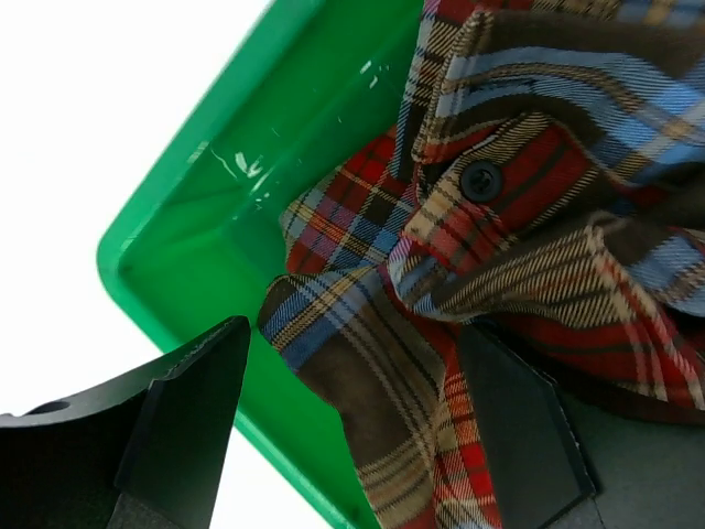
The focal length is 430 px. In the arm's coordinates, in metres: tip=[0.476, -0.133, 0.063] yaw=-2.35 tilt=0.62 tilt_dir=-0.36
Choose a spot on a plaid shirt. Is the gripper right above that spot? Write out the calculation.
Plaid shirt: pixel (576, 96)
Spot straight below the gripper: (351, 325)
Gap right in the picture ≈ 0.060 m
Gap up in the picture ≈ 0.072 m
Picture right, in the arm's axes = (cos(yaw), sin(yaw)) = (cos(-2.35), sin(-2.35)) = (-0.703, -0.711)
Picture up, in the arm's axes = (-sin(yaw), cos(yaw)) = (0.711, -0.703)
Move = gap right · picture right + gap up · picture up = 0.060 · (-0.703, -0.711) + 0.072 · (0.711, -0.703) = (0.009, -0.093) m
New position = tip + move = (0.476, -0.133) + (0.009, -0.093) = (0.485, -0.226) m
Distance to move = √(0.009² + (-0.093)²) = 0.093 m
Lined up (within 0.02 m)? 0.093 ≥ 0.02, so no
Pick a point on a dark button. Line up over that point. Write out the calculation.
Dark button: pixel (480, 179)
Spot straight below the gripper: (351, 325)
Gap right in the picture ≈ 0.039 m
Gap up in the picture ≈ 0.051 m
Picture right, in the arm's axes = (cos(yaw), sin(yaw)) = (cos(-2.35), sin(-2.35)) = (-0.703, -0.711)
Picture up, in the arm's axes = (-sin(yaw), cos(yaw)) = (0.711, -0.703)
Move = gap right · picture right + gap up · picture up = 0.039 · (-0.703, -0.711) + 0.051 · (0.711, -0.703) = (0.009, -0.064) m
New position = tip + move = (0.476, -0.133) + (0.009, -0.064) = (0.485, -0.197) m
Distance to move = √(0.009² + (-0.064)²) = 0.065 m
Already lined up (within 0.02 m)? 0.065 ≥ 0.02, so no
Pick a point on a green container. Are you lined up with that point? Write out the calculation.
Green container: pixel (192, 252)
Spot straight below the gripper: (351, 325)
Gap right in the picture ≈ -0.081 m
Gap up in the picture ≈ 0.014 m
Picture right, in the arm's axes = (cos(yaw), sin(yaw)) = (cos(-2.35), sin(-2.35)) = (-0.703, -0.711)
Picture up, in the arm's axes = (-sin(yaw), cos(yaw)) = (0.711, -0.703)
Move = gap right · picture right + gap up · picture up = -0.081 · (-0.703, -0.711) + 0.014 · (0.711, -0.703) = (0.067, 0.048) m
New position = tip + move = (0.476, -0.133) + (0.067, 0.048) = (0.543, -0.085) m
Distance to move = √(0.067² + 0.048²) = 0.082 m
Lined up (within 0.02 m)? 0.082 ≥ 0.02, so no
